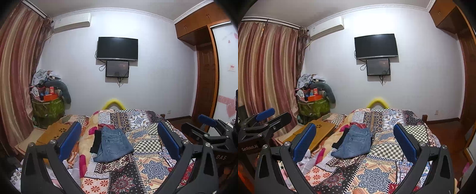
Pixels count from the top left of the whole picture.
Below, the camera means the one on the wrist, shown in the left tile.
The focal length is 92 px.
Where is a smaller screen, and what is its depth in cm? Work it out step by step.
Position in the image: (117, 69)
Edges: (105, 68), (129, 70)
Size in the image = sqrt((129 - 105)**2 + (70 - 68)**2) = 24 px
True size ~ 40.4 cm
Distance = focal length * true size / size in the image = 92 * 40.4 / 24 = 154.9 cm
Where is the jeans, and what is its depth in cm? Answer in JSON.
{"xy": [113, 145], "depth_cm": 54.4}
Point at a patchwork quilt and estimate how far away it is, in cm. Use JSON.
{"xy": [149, 164], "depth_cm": 32.2}
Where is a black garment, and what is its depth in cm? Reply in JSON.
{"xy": [96, 142], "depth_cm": 59.1}
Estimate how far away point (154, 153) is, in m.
0.441
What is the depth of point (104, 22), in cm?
136.1
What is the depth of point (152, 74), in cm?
166.4
